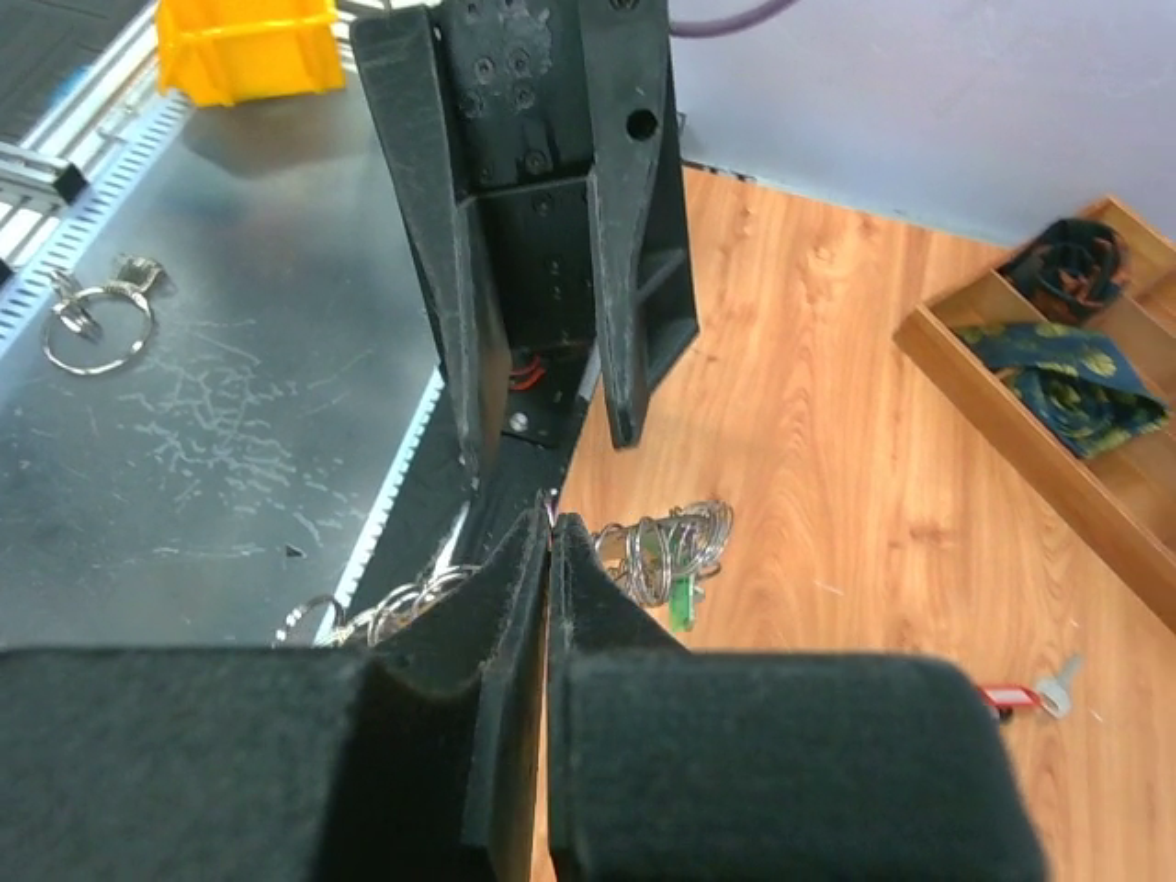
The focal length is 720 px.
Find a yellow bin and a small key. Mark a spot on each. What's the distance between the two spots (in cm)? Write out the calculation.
Yellow bin: at (226, 50), depth ≈ 65.9 cm
Small key: at (1055, 688), depth ≈ 50.6 cm
Gap across the image ≈ 86.0 cm
Depth gap = 65.9 - 50.6 = 15.3 cm
Distance = sqrt(gap across the image^2 + depth gap^2) = sqrt(86.0^2 + 15.3^2) = 87.4 cm
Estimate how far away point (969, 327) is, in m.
0.625
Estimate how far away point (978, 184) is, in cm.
71.5
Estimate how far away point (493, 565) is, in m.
0.110
